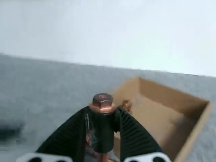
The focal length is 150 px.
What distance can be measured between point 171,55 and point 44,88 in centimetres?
37.6

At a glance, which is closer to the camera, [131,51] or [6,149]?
[6,149]

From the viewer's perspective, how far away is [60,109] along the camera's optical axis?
336mm

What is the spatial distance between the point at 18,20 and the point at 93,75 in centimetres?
33.3

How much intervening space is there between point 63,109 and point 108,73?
7.52 inches

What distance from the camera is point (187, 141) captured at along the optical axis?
20.3 centimetres

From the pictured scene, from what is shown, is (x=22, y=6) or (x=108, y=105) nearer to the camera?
(x=108, y=105)

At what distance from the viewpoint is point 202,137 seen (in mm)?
260

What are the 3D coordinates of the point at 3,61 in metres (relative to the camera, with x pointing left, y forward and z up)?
(0.421, 0.590, 0.077)

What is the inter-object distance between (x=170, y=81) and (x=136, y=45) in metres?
0.149

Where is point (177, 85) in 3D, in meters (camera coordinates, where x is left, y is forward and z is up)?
(-0.174, 0.409, -0.011)

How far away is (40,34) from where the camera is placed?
21.00 inches

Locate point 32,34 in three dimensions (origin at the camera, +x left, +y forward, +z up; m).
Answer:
(0.282, 0.542, 0.164)

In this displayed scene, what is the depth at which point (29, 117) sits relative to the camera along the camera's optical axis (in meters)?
0.315

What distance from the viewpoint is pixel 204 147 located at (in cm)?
24.3

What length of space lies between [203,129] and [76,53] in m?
0.434

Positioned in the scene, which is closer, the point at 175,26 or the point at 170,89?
the point at 170,89

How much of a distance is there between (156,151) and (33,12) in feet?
1.867

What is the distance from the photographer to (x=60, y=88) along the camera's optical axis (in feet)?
1.343

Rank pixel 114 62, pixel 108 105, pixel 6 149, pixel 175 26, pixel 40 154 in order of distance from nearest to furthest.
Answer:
1. pixel 40 154
2. pixel 108 105
3. pixel 6 149
4. pixel 175 26
5. pixel 114 62

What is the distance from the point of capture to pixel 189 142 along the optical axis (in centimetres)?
20.5

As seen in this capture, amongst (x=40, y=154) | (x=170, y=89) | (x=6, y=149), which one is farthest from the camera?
(x=170, y=89)

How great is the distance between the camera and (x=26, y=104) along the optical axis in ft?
1.162
